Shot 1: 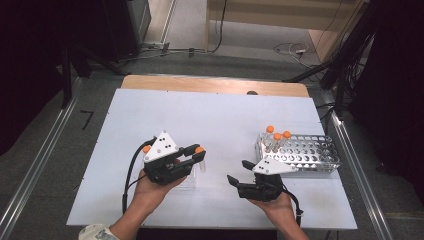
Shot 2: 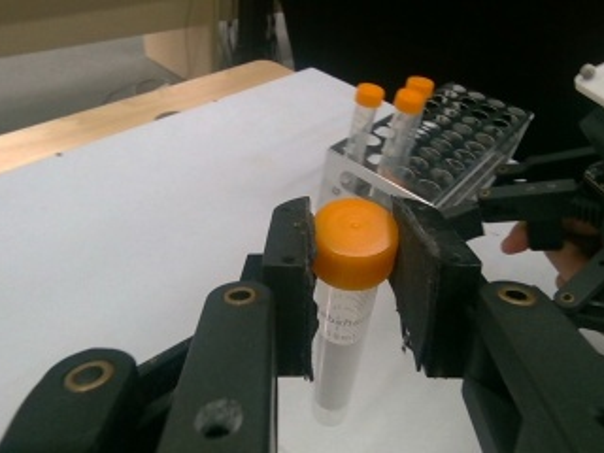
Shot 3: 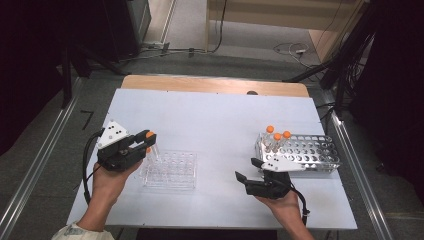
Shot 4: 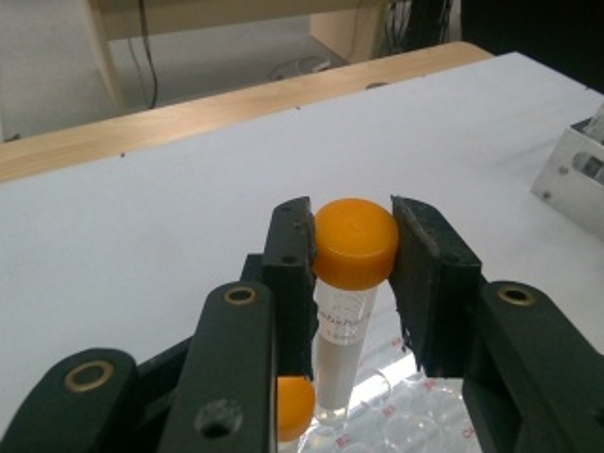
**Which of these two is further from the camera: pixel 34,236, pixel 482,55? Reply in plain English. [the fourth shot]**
For pixel 34,236 versus pixel 482,55, the deeper object is pixel 482,55.

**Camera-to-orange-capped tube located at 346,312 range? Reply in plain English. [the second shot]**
The camera's distance to the orange-capped tube located at 346,312 comes out to 11.5 cm.

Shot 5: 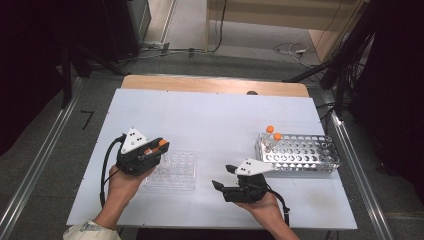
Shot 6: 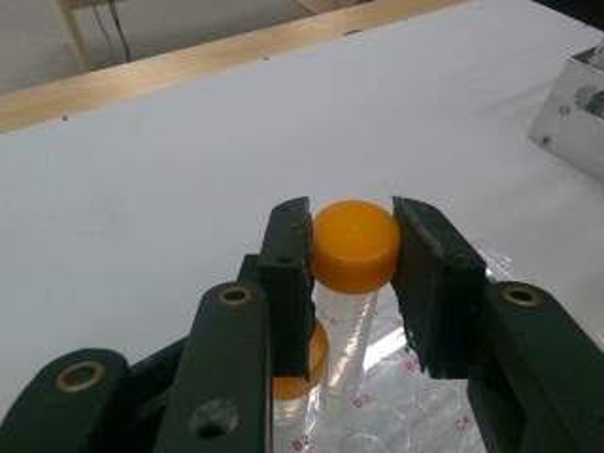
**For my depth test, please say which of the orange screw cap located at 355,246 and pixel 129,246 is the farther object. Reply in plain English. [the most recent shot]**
When the orange screw cap located at 355,246 and pixel 129,246 are compared by camera distance, the farther is pixel 129,246.

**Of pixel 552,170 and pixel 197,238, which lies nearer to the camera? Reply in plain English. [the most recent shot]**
For pixel 552,170 versus pixel 197,238, closer to the camera is pixel 197,238.

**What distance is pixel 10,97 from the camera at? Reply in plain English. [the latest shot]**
Pixel 10,97 is at a depth of 40.6 cm.

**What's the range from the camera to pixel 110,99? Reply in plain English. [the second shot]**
By my estimate, pixel 110,99 is 186.5 cm from the camera.

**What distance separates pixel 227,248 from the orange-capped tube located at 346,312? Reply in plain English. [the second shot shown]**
The real-world distance between pixel 227,248 and the orange-capped tube located at 346,312 is approximately 24.2 cm.

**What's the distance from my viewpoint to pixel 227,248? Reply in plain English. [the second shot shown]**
From the lens, pixel 227,248 is about 34.5 cm away.

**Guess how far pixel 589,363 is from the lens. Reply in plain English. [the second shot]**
Measured from the camera, pixel 589,363 is 5.6 cm away.

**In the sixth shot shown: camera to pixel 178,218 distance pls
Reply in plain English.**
From the lens, pixel 178,218 is about 28.3 cm away.

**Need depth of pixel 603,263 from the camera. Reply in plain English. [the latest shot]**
The camera is separated from pixel 603,263 by 26.7 cm.

